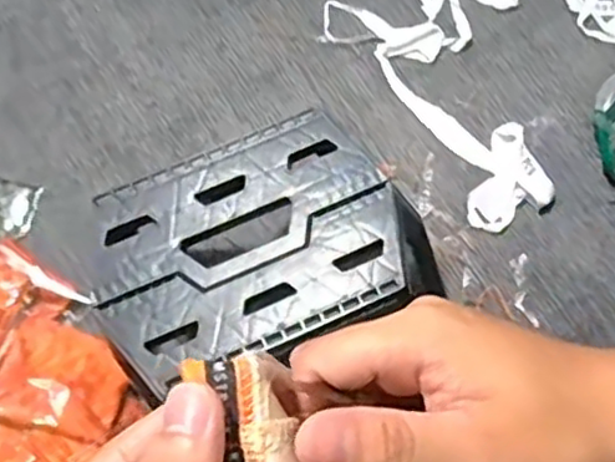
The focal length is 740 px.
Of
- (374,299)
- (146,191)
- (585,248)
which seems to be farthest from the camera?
(585,248)

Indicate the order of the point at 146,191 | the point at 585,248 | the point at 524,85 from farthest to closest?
the point at 524,85 → the point at 585,248 → the point at 146,191

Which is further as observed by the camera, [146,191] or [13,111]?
[13,111]

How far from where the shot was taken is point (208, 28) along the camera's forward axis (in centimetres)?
104.3

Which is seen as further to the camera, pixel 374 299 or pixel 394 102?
pixel 394 102

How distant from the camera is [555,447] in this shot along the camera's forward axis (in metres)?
0.226

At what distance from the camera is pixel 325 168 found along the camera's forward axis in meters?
0.695

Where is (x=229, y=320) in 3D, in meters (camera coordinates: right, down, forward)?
(-0.064, 0.079, 0.657)

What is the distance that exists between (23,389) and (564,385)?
0.703 meters

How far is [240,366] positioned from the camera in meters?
0.222

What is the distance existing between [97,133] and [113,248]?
0.347 metres

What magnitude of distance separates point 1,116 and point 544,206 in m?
0.689

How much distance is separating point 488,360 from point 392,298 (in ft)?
1.351

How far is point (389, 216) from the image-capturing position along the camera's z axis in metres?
0.674

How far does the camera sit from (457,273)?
2.837 feet

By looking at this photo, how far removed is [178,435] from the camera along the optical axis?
20.6cm

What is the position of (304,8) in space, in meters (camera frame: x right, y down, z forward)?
(0.004, -0.289, 1.035)

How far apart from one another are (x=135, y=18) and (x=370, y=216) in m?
0.542

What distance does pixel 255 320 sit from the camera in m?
0.655

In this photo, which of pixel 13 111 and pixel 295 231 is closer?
pixel 295 231

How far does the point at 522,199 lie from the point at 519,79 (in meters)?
0.172

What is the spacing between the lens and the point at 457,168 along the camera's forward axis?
35.96 inches

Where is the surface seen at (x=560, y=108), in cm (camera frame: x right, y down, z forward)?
(32.3, -15.5, 92.6)
